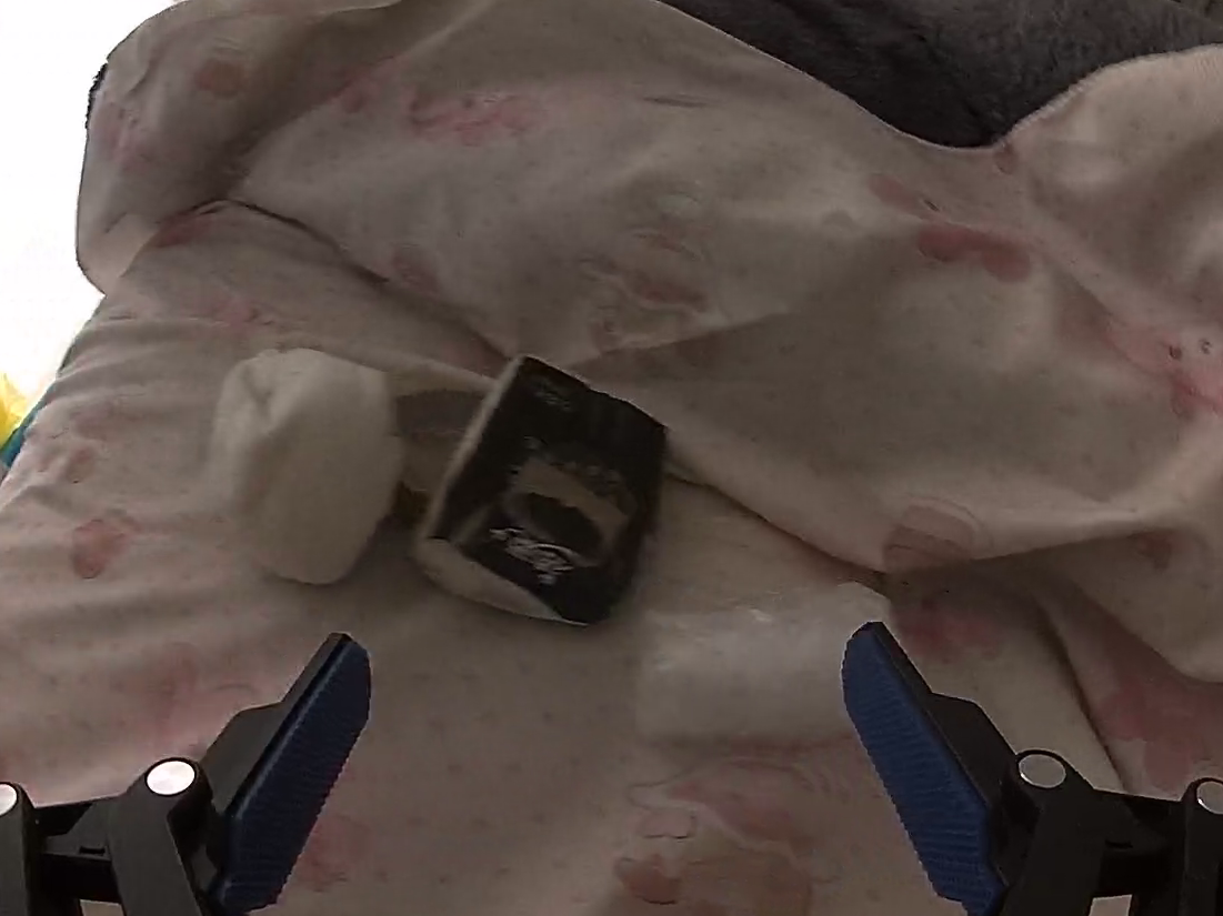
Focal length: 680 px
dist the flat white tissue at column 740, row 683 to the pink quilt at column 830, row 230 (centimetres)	12.9
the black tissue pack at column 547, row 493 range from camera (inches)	6.8
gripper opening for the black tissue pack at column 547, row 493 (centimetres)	5.8
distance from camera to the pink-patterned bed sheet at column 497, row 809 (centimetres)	14.0
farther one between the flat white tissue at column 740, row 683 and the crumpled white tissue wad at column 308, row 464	crumpled white tissue wad
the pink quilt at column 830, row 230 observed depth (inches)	7.3
